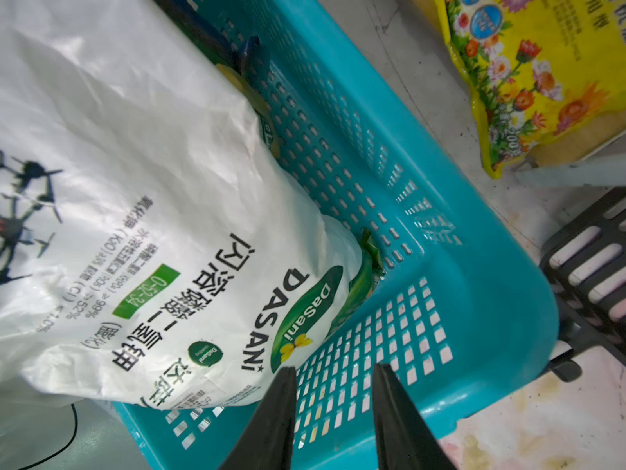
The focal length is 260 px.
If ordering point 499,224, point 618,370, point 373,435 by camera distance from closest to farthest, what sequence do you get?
point 499,224
point 373,435
point 618,370

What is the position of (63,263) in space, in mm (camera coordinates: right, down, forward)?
(-96, 10, 109)

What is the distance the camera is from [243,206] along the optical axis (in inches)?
4.88

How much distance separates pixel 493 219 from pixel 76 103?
0.154 meters

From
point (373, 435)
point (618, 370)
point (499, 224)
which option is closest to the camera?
point (499, 224)

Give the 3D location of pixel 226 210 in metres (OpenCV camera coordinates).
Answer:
(-0.038, -0.010, 0.122)

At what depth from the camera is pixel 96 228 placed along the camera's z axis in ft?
0.343

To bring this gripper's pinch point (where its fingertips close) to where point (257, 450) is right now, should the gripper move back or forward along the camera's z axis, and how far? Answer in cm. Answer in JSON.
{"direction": "back", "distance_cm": 3.4}

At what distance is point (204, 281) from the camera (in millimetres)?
125

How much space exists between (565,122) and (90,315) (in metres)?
0.237

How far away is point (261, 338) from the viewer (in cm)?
14.8

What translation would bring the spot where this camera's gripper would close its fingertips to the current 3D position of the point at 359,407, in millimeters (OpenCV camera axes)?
(19, 41, 51)

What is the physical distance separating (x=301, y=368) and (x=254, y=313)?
0.124 m

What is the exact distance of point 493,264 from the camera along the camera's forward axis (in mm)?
101

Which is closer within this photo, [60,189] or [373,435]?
[60,189]

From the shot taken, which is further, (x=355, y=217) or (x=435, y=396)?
(x=355, y=217)

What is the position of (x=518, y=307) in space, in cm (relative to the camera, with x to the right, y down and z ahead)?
(8.2, 2.7, 9.9)

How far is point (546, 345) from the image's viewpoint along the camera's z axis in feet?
0.308

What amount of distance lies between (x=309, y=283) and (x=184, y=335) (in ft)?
0.218

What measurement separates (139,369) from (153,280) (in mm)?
54

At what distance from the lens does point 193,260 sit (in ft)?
0.391

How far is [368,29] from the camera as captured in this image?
0.200 m

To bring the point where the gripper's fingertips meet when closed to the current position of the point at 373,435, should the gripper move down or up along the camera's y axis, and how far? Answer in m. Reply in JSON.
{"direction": "down", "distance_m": 0.042}

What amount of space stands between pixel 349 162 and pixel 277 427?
186 mm

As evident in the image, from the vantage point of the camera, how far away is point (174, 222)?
0.112 meters

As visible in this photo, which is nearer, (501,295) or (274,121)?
(501,295)

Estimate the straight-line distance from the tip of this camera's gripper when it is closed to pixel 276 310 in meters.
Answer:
0.058
